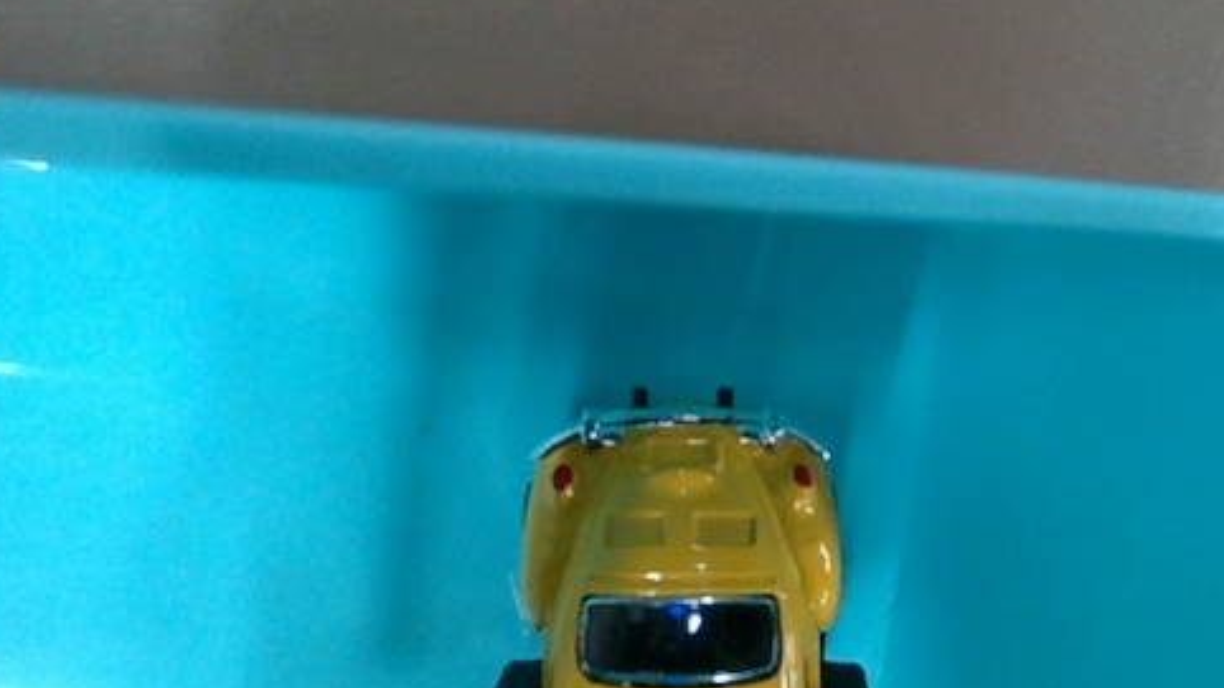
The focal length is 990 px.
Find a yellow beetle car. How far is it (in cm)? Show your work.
Position in the image: (681, 575)
Edges: (544, 665), (818, 665)
Size in the image = 818 - 544 = 274 px
Physical size ≈ 3.7 cm
Distance = focal length × physical size / size in the image = 990 × 3.7 / 274 = 13.4 cm
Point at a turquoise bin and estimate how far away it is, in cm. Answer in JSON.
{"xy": [1156, 437], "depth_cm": 14.8}
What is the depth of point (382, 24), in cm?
15.3
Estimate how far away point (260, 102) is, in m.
0.150
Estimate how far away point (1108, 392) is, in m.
0.158
